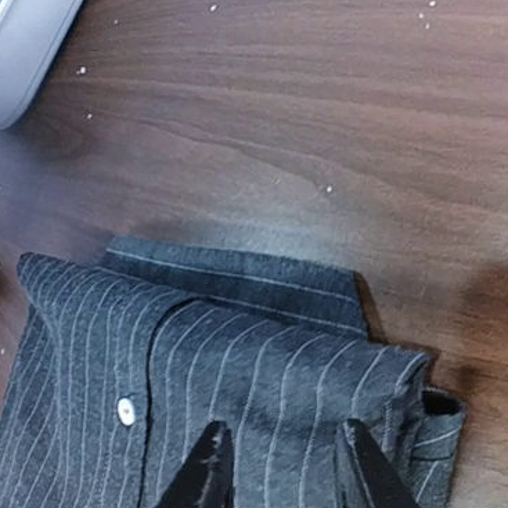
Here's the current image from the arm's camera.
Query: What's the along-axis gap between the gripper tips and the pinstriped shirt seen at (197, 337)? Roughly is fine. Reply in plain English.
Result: Close to 7 centimeters.
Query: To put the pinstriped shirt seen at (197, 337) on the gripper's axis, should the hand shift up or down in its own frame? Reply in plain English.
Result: Go down.
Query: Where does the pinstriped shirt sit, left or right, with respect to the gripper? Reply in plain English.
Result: From what I can see, left.
